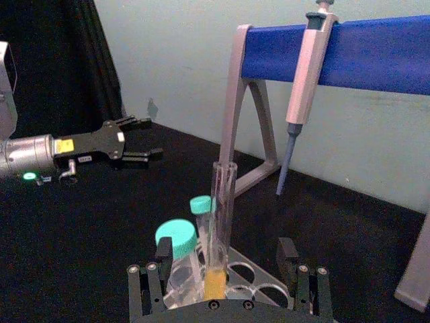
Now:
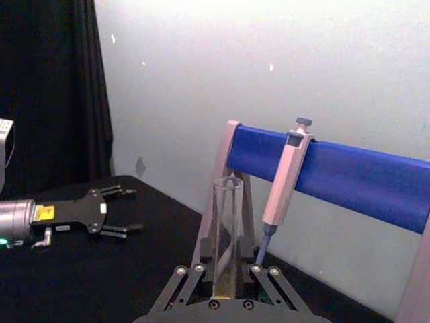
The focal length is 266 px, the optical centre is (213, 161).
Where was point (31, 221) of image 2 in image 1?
[53, 153]
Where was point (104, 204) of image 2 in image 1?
[121, 133]
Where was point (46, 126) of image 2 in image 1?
[51, 79]
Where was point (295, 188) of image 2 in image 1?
[319, 81]
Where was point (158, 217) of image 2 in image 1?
[177, 152]
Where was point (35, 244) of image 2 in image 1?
[62, 175]
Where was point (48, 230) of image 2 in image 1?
[71, 161]
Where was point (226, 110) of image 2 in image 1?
[233, 24]
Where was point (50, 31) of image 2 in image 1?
out of view
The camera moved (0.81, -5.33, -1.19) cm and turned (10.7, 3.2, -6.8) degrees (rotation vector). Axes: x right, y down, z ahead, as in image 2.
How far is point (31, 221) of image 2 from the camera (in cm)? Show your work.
In image 1: (53, 153)
Lens distortion: small
Corrected for the turn = (53, 153) rotated by (-10.7, -3.2, 6.8) degrees = (30, 183)
Shift in y = 183 - 221 = -38 px
Pixels from centre = 183 - 161 = 22 px
Depth = (focal length * move down - pixels from centre * move ahead) / shift = (266 * (-5.33) - 22 * (-1.19)) / (-38) = (-1417.78 - (-26.18)) / (-38) = -1391.6 / (-38) = 36.6 cm
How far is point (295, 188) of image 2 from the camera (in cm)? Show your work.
In image 1: (319, 81)
Lens distortion: small
Corrected for the turn = (319, 81) rotated by (-10.7, -3.2, 6.8) degrees = (304, 145)
Shift in y = 145 - 188 = -43 px
Pixels from centre = 145 - 161 = -16 px
Depth = (focal length * move down - pixels from centre * move ahead) / shift = (266 * (-5.33) - (-16) * (-1.19)) / (-43) = (-1417.78 - 19.04) / (-43) = -1436.82 / (-43) = 33.4 cm
